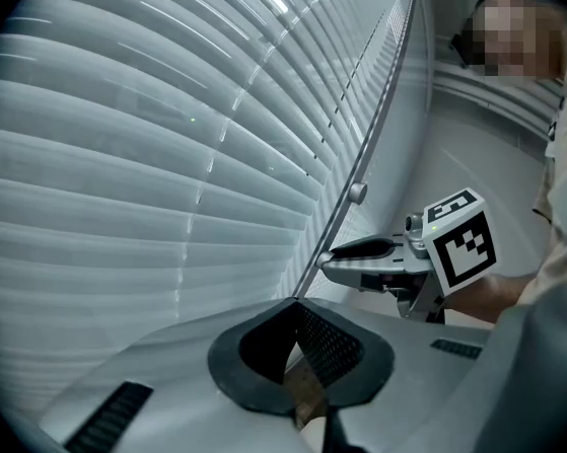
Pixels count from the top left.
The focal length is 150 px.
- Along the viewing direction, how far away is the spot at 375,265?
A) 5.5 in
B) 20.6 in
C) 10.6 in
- A) 5.5 in
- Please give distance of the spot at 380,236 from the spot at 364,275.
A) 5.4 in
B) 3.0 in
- B) 3.0 in
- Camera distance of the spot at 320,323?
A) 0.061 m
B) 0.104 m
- A) 0.061 m
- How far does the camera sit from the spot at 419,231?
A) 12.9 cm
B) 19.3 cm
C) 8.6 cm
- A) 12.9 cm
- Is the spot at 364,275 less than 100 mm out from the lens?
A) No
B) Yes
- A) No
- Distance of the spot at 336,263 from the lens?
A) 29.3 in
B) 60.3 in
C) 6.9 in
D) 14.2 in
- C) 6.9 in
